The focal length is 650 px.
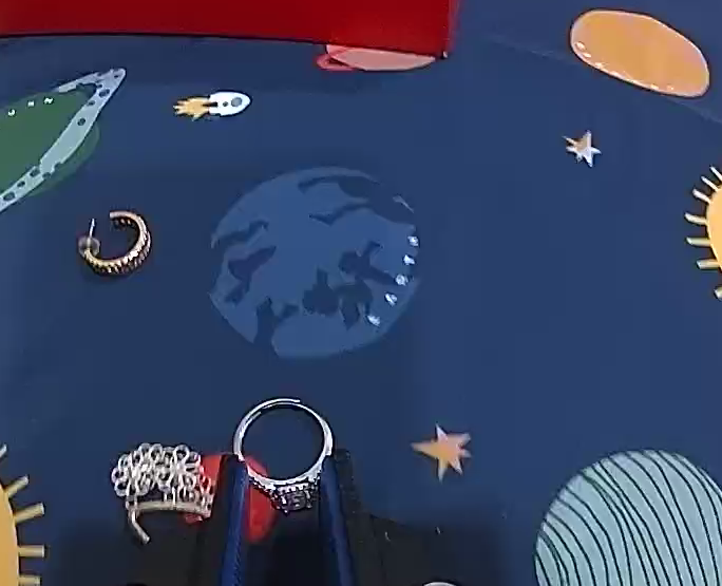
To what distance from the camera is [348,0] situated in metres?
0.18

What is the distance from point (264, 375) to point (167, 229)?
4.9 cm

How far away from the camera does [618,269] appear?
0.501ft

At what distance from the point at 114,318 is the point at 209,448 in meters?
0.04

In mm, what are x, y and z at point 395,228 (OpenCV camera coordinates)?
(9, -16, 161)

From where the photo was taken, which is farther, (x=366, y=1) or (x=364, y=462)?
(x=366, y=1)

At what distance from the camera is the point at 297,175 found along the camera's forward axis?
0.17m

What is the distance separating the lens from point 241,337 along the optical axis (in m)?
0.15

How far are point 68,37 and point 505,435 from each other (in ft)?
0.66

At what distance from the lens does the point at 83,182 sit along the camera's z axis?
17.2cm

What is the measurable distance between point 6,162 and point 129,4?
67 mm

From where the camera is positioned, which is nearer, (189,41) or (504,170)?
(504,170)

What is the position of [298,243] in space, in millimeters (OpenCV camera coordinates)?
(-15, -12, 159)

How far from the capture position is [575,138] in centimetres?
17.6

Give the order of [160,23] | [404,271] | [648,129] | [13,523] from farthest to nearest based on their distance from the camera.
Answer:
1. [160,23]
2. [648,129]
3. [404,271]
4. [13,523]

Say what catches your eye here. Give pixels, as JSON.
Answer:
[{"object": "small gold hoop earring", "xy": [116, 243]}, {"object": "silver ring", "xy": [285, 452]}]

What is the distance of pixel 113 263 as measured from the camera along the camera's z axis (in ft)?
0.51

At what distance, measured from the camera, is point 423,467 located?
0.426ft
